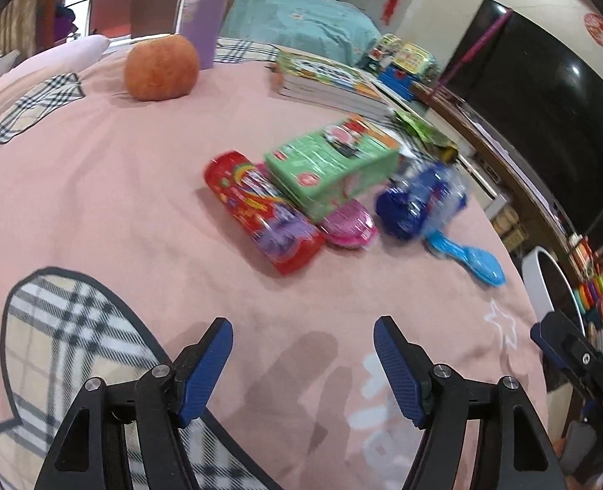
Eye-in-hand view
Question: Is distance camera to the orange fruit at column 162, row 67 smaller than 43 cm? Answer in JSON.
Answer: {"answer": true}

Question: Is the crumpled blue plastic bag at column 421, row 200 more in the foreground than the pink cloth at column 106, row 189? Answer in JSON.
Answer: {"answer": false}

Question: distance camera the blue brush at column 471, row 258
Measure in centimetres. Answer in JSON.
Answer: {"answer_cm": 20.0}

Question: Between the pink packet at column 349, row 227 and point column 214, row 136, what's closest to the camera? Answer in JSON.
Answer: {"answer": "pink packet at column 349, row 227"}

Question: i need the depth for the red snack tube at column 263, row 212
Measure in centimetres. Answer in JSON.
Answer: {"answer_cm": 14.0}

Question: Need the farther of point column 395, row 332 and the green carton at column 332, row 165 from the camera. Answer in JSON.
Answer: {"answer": "green carton at column 332, row 165"}

